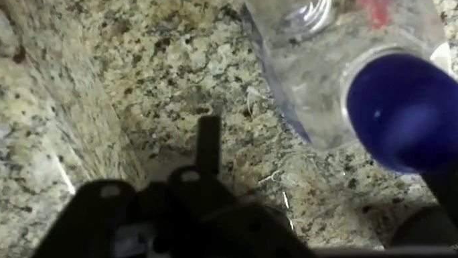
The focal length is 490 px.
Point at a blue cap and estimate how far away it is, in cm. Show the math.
Pixel: (407, 100)
Edge pixels: (363, 68), (453, 158)
Size in the image = √((453 − 363)² + (158 − 68)²) = 127 px
True size ≈ 3.4 cm
Distance = focal length × true size ÷ size in the image = 490 × 3.4 ÷ 127 = 13.1 cm
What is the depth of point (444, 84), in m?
0.130
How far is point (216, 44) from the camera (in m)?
0.303
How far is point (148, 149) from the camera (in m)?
0.327
